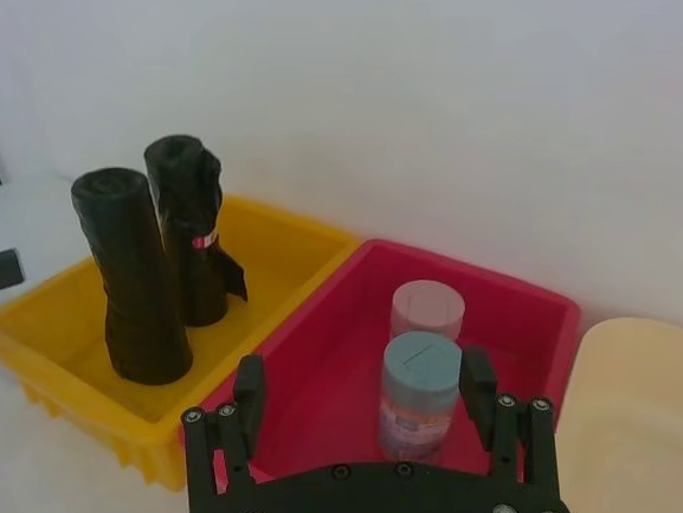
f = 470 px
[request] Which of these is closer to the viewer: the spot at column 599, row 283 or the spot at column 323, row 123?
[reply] spot at column 599, row 283
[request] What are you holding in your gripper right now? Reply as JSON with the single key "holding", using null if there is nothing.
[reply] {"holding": null}
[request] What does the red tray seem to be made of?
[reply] Plastic
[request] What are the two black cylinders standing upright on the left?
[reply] They look like rolls of black plastic bags, such as garbage bags.
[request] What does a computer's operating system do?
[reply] It manages the computer's hardware and lets other programs run on it.
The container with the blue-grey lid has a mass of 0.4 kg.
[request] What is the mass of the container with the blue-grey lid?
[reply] 0.4 kg
